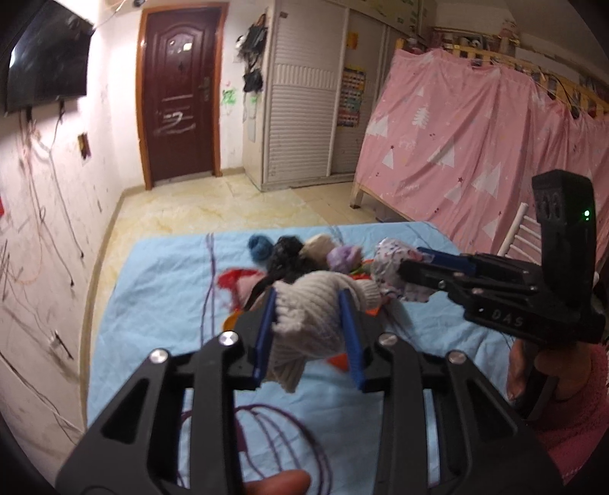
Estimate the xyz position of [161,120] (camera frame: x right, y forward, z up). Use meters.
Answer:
(-1.492, 1.825, 1.227)

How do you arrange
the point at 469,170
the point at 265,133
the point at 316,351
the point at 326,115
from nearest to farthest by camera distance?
1. the point at 316,351
2. the point at 469,170
3. the point at 265,133
4. the point at 326,115

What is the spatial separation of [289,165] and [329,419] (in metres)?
2.253

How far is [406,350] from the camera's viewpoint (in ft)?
0.232

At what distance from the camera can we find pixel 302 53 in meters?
1.571

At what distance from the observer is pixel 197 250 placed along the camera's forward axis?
0.318 metres

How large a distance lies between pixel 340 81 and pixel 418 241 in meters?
2.158

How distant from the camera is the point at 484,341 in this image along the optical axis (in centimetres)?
22.4

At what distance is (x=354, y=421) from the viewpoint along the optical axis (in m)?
0.156

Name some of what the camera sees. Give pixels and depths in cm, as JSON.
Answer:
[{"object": "cream knitted sock roll", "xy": [315, 316], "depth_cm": 10.7}, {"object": "blue cloth", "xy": [160, 289], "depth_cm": 25.0}]

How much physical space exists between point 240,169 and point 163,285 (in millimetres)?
2552

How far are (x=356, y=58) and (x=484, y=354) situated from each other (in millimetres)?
2616

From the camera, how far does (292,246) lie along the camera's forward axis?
286mm

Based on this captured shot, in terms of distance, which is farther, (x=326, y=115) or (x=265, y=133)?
(x=326, y=115)

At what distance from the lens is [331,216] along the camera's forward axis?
1.976 metres

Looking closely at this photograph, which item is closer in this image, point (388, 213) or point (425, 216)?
point (425, 216)

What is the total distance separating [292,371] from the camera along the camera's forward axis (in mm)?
118

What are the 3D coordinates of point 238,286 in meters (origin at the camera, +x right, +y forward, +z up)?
(-0.075, 0.244, -0.050)
